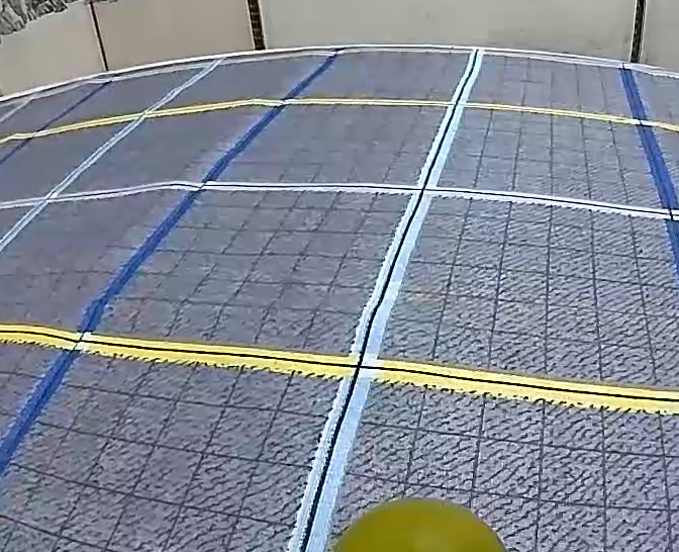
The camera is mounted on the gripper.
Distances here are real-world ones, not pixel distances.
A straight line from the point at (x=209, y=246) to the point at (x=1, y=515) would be 13 cm long.
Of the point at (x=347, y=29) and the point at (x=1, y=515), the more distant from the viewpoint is the point at (x=347, y=29).
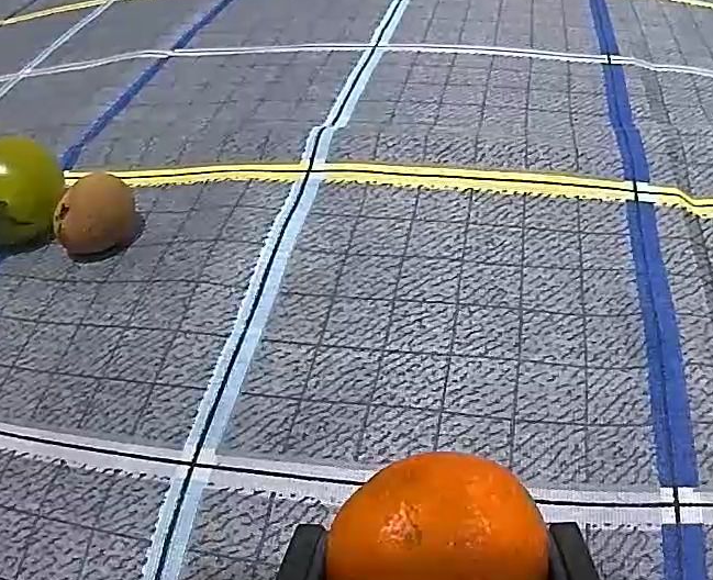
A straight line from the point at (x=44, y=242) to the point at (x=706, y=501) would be 21 cm long.
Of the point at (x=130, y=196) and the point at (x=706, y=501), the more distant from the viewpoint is the point at (x=130, y=196).
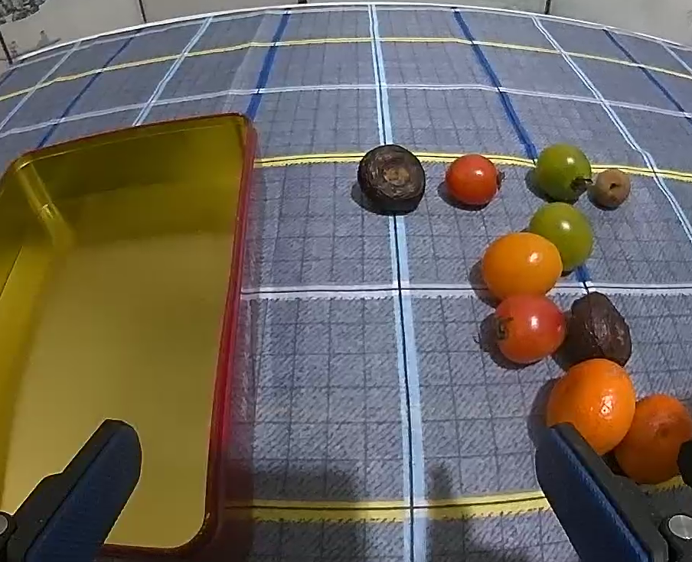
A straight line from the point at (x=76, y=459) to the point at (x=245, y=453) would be 10 cm long.
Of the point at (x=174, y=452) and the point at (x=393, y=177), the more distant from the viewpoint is the point at (x=393, y=177).
